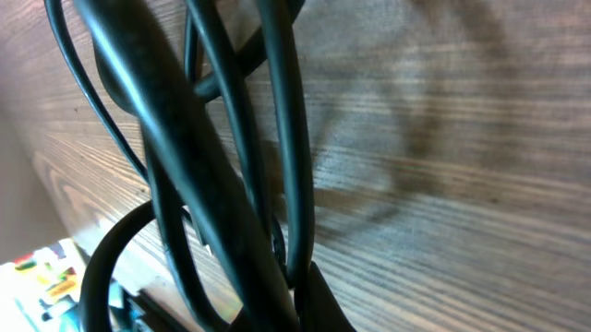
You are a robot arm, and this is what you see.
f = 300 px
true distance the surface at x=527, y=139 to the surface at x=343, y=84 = 54mm
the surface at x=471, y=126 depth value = 82mm
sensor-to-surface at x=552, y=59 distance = 67mm
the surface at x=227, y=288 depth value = 227mm
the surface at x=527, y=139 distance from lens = 75mm
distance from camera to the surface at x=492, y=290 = 97mm
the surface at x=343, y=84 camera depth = 101mm
